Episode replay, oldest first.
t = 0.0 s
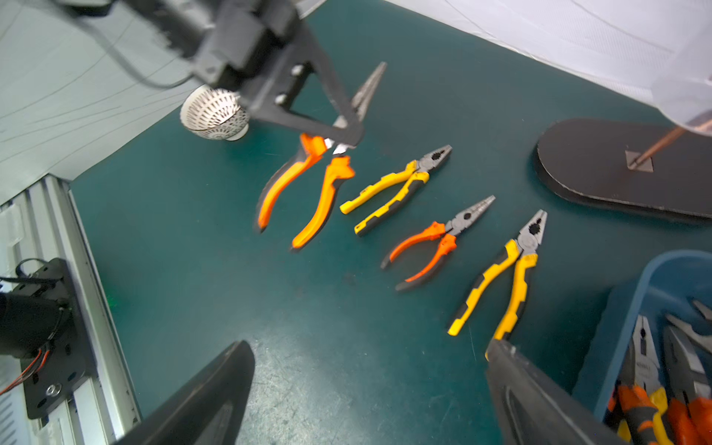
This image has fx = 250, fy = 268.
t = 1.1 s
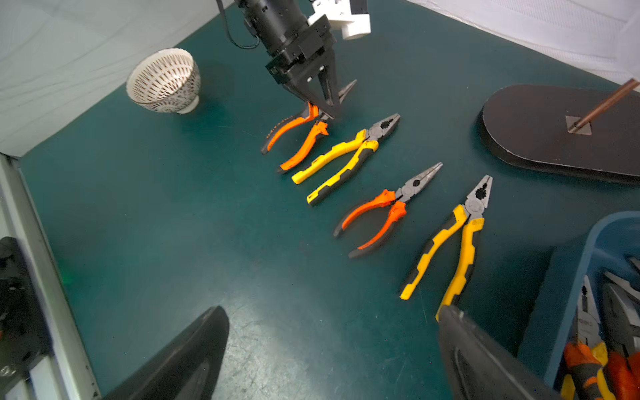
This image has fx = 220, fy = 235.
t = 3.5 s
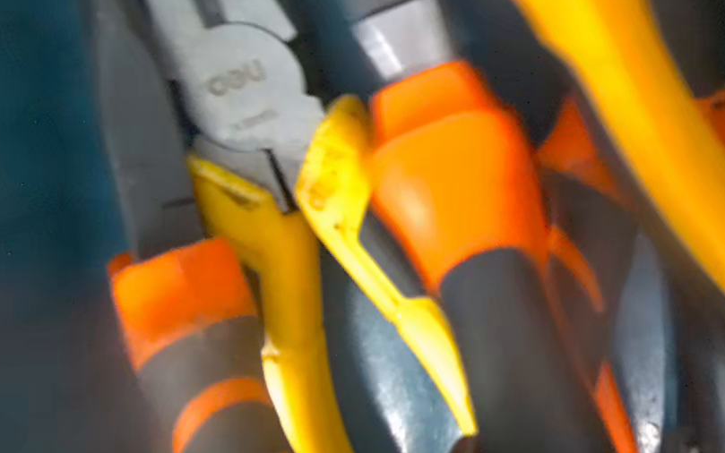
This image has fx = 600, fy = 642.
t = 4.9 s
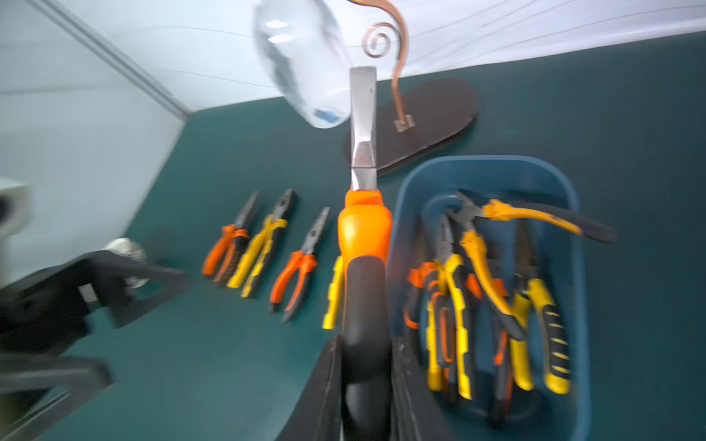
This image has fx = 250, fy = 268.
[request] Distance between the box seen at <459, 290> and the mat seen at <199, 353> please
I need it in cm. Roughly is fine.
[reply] 39
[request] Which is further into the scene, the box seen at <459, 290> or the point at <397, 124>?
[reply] point at <397, 124>
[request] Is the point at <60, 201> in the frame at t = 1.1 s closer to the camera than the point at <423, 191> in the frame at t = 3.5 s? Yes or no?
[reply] No.
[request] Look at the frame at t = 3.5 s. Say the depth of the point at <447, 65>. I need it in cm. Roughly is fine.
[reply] 9
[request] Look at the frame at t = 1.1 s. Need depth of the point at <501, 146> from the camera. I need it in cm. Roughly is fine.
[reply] 30
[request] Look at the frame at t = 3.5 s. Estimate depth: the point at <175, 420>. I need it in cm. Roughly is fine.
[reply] 11
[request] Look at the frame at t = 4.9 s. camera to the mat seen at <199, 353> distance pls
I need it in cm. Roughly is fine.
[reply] 38
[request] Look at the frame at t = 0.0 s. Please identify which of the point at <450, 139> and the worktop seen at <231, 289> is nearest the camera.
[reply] worktop seen at <231, 289>
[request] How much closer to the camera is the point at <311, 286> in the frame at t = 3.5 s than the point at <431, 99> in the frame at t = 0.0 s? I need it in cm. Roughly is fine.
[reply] 31
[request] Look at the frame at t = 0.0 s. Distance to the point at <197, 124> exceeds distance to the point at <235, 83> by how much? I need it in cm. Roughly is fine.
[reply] 27
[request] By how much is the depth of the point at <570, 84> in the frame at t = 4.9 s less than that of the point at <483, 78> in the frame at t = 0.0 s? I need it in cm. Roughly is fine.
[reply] 9
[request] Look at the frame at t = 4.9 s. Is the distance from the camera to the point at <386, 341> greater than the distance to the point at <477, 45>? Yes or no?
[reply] No.
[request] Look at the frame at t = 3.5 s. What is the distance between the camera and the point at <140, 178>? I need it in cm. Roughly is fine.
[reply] 12
